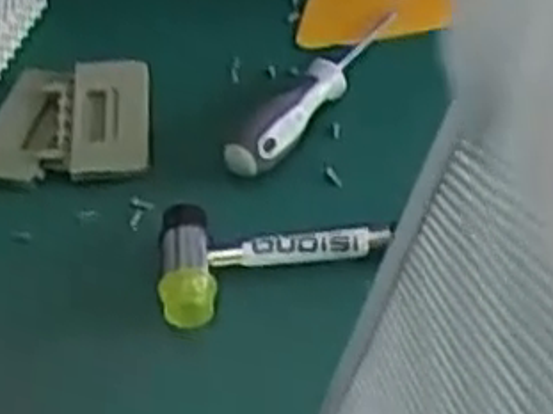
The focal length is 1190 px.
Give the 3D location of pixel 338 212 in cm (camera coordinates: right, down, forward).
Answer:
(3.2, 0.3, 61.5)

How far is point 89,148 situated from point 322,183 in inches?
5.09

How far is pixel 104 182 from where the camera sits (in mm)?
642

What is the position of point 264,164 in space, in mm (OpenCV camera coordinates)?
(-6, -22, 619)

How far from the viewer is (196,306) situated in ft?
1.836

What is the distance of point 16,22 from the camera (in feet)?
2.438

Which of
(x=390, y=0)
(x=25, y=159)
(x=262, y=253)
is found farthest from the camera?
(x=390, y=0)

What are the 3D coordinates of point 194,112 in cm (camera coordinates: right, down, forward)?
(-4.5, -5.2, 66.6)

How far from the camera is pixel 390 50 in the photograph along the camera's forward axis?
67.8 cm

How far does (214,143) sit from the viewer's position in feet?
2.145

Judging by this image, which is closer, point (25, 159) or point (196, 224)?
point (196, 224)

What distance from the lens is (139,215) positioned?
626 mm

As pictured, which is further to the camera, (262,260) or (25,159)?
(25,159)

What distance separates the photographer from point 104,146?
653 mm

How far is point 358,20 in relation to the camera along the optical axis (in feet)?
2.515

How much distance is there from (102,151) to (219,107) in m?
0.070

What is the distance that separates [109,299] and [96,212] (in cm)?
4.6

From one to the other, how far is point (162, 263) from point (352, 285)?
9.4cm

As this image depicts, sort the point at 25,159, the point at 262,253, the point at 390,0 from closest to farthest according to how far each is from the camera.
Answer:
the point at 262,253
the point at 25,159
the point at 390,0

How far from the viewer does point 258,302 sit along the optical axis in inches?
23.23

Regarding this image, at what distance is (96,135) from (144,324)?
11.6 cm

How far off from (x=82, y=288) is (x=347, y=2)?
0.264 m

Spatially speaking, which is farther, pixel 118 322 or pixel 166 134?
pixel 166 134
